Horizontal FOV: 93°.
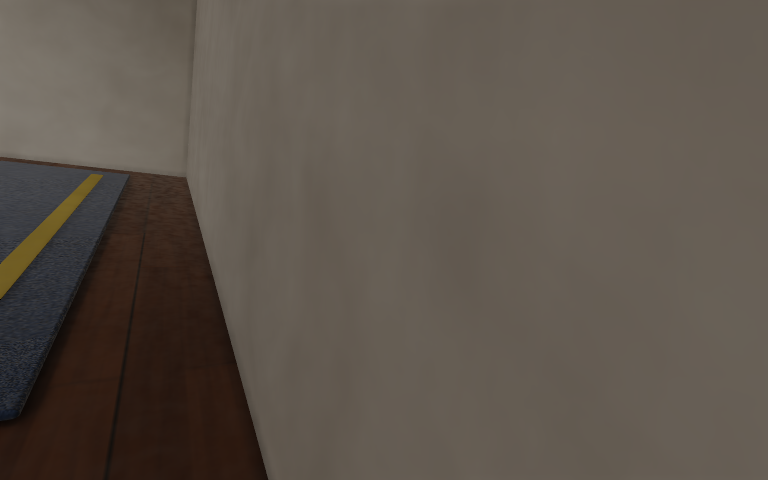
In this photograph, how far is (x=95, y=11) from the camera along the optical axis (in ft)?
8.953

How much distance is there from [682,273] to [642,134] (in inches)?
2.55

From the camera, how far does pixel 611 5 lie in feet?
0.604

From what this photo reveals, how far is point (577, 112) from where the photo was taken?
197mm

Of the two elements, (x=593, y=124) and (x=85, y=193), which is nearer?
(x=593, y=124)

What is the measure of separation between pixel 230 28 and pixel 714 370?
1.578 m

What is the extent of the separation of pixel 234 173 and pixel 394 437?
0.996 metres

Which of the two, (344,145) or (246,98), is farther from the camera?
(246,98)

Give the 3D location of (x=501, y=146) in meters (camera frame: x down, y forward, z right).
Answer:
(-0.061, 0.241, 0.077)

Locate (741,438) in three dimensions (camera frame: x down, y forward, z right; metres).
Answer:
(0.074, 0.138, 0.134)

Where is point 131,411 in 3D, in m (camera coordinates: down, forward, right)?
(0.357, 0.765, -0.525)

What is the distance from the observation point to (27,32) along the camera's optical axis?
2594mm

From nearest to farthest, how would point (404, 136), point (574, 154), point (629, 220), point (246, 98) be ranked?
point (629, 220) → point (574, 154) → point (404, 136) → point (246, 98)

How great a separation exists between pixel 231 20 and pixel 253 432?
52.07 inches

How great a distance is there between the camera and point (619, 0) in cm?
18.1

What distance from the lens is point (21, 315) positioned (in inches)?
37.69

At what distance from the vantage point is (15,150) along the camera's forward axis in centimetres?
275.1

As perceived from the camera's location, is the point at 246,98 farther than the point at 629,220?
Yes

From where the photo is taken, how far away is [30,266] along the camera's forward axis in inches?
47.61

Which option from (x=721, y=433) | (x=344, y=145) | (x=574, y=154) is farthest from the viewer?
(x=344, y=145)

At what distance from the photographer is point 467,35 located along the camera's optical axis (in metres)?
0.272

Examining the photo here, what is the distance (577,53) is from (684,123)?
0.070 meters

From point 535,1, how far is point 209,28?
90.07 inches
